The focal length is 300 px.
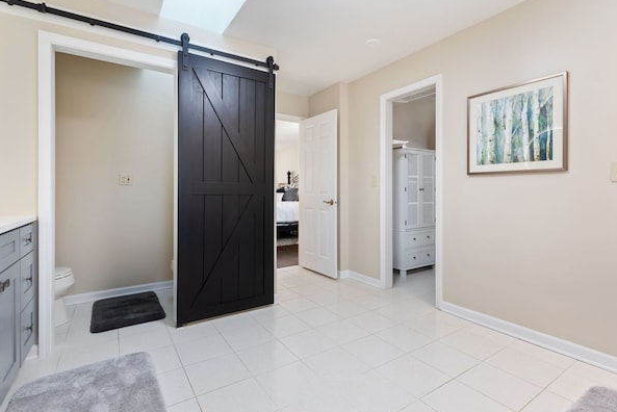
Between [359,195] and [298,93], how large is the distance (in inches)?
68.6

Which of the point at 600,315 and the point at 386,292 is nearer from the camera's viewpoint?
the point at 600,315

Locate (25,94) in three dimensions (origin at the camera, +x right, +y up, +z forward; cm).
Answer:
(-184, 73, 194)

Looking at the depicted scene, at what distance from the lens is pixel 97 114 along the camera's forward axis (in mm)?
3040

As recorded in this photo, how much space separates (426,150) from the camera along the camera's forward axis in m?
4.10

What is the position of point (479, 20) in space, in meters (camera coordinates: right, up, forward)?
(1.41, 1.53, 2.47)

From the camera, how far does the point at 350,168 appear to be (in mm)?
3975

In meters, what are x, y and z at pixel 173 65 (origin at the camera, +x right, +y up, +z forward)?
(-1.12, 1.16, 2.46)

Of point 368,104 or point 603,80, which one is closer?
point 603,80

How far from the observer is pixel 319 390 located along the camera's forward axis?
1699mm

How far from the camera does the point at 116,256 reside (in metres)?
3.19

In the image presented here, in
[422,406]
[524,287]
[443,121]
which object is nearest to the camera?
[422,406]

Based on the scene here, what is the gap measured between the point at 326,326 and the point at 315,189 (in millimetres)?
2041

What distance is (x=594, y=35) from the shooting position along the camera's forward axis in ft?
6.31

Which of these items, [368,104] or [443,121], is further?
[368,104]

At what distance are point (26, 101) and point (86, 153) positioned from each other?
1.14m

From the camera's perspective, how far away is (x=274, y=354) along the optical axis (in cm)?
209

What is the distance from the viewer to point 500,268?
2.45 m

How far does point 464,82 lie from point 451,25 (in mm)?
490

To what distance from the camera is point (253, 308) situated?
2870mm

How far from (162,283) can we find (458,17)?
388 cm

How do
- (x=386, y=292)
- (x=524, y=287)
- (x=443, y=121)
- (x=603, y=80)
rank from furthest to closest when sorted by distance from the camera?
(x=386, y=292), (x=443, y=121), (x=524, y=287), (x=603, y=80)

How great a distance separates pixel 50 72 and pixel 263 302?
2420 mm
